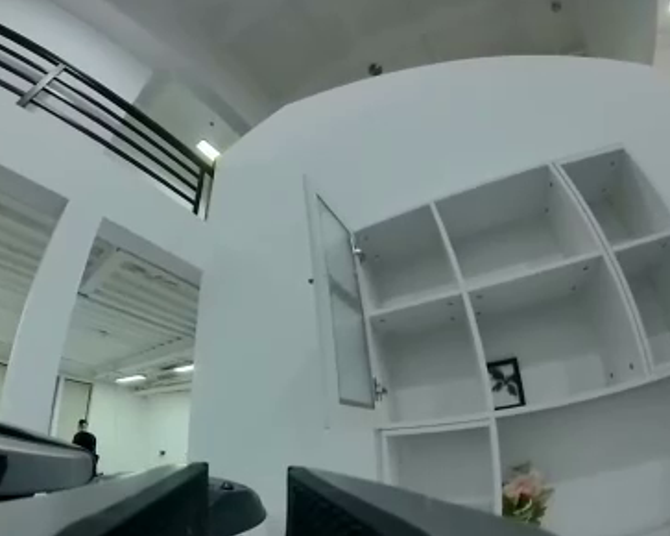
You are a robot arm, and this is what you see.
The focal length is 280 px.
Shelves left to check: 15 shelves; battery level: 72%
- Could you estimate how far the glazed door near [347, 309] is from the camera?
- Maybe 701 mm.
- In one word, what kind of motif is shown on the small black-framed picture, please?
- Floral
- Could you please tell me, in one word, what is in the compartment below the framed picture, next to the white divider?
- Flowers
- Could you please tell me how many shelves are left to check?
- 15 shelves
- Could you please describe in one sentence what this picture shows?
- A robot's gripper points up towards a white wall unit with open compartments and one open glass-panelled door, with a black railing above and a person in the room beyond on the left.
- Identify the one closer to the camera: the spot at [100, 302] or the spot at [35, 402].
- The spot at [35, 402] is nearer.
